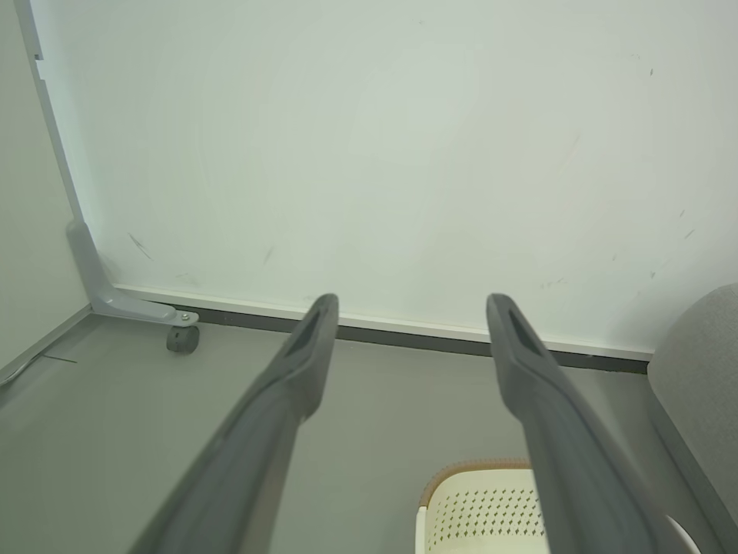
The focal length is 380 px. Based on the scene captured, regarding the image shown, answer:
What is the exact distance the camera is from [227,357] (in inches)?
30.57

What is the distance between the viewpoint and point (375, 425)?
0.663 meters

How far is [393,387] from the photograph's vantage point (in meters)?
0.742

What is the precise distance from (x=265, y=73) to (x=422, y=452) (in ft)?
2.187

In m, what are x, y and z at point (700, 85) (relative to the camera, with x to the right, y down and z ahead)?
(0.513, -0.301, 0.517)

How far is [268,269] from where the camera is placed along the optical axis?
777 mm

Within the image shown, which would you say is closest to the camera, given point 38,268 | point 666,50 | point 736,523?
point 736,523

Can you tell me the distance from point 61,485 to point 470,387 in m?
0.688

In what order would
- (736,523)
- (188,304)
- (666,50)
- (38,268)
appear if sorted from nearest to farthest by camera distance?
(736,523) < (666,50) < (38,268) < (188,304)

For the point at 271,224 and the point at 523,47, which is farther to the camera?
the point at 271,224

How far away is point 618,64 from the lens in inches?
20.67

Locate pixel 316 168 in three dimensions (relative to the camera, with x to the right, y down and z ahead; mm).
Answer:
(-89, -187, 666)

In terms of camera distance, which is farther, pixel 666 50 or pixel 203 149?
pixel 203 149

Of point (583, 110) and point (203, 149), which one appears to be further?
point (203, 149)

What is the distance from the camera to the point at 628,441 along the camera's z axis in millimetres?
632

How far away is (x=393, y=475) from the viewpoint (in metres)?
0.584

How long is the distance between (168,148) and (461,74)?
0.505m

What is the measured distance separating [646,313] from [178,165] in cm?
95.6

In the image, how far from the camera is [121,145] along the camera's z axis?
688mm

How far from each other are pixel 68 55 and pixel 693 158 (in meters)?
1.033

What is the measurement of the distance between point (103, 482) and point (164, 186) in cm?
49.0

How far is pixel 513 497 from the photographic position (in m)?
0.470

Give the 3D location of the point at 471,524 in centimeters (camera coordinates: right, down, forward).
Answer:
(14.4, 34.9, 49.1)
